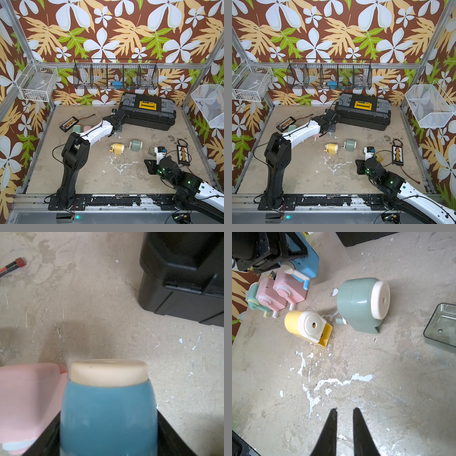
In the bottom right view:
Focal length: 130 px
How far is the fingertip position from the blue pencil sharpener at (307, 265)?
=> About 28.2 cm
